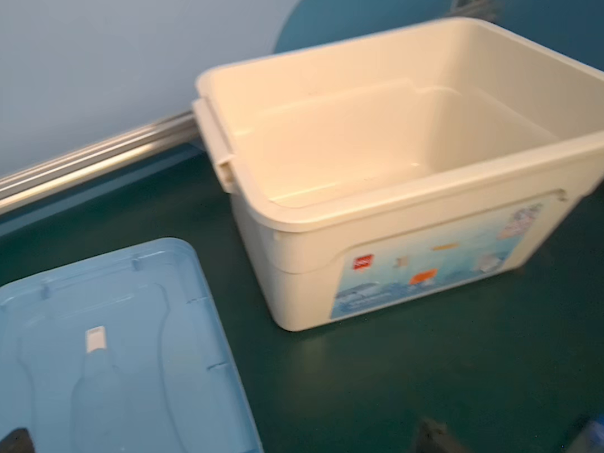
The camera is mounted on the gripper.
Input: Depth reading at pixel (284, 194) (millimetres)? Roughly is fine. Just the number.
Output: 478
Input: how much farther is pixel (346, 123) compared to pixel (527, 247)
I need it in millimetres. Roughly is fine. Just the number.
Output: 73
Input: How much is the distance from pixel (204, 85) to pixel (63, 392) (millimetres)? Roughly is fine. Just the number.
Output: 293
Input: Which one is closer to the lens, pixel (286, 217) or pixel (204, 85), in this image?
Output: pixel (286, 217)
